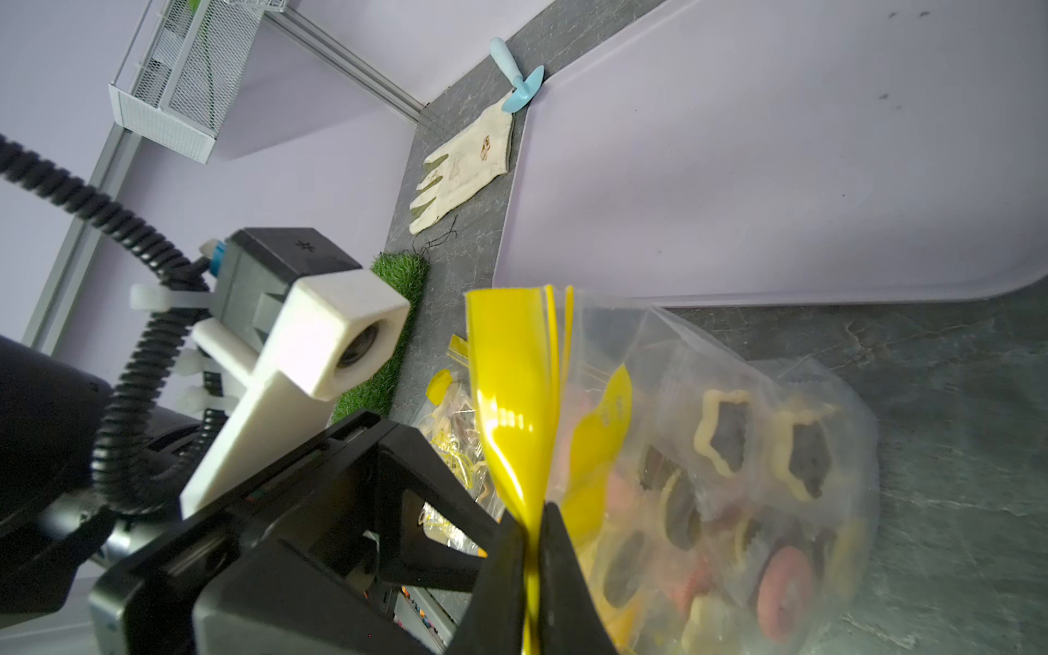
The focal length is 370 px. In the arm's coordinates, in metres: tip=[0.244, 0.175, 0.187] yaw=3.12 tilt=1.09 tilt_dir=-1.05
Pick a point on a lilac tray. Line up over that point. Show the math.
Lilac tray: at (769, 151)
Where the gripper would land: (743, 505)
Gap right in the picture ≈ 0.060 m
Gap up in the picture ≈ 0.203 m
Picture right, in the arm's axes = (cos(yaw), sin(yaw)) = (cos(3.12), sin(3.12)) = (-1.000, 0.022)
Picture up, in the arm's axes = (-sin(yaw), cos(yaw)) = (-0.022, -1.000)
Move = gap right × picture right + gap up × picture up = 0.060 × (-1.000, 0.022) + 0.203 × (-0.022, -1.000) = (-0.064, -0.202) m
Target = tip + move = (0.244, 0.175) + (-0.064, -0.202) = (0.180, -0.027) m
Distance to move = √((-0.064)² + (-0.202)²) = 0.212 m
Already lined up (within 0.02 m)? 0.212 ≥ 0.02, so no
